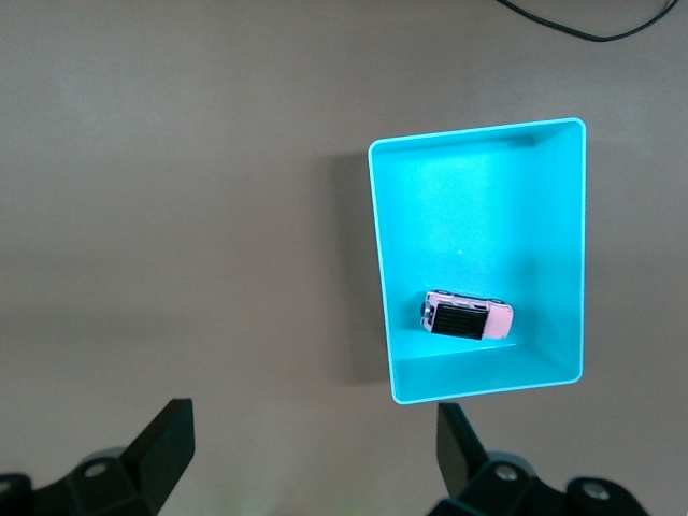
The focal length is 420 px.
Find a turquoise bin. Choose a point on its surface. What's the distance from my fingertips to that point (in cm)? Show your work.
Where the fingertips would meet: at (319, 411), depth ≈ 16.4 cm
Turquoise bin: at (478, 209), depth ≈ 57.0 cm
Forward = object depth - fingertip depth = 57.0 - 16.4 = 40.6 cm
Right of the fingertips ≈ 19.2 cm
Down from the fingertips ≈ -12.9 cm
Distance = √(forward² + right² + down²) = √(40.6² + 19.2² + (-12.9)²) = 46.7 cm
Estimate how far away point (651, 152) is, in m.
0.562
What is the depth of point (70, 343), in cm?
59.2
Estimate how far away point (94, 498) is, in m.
0.095
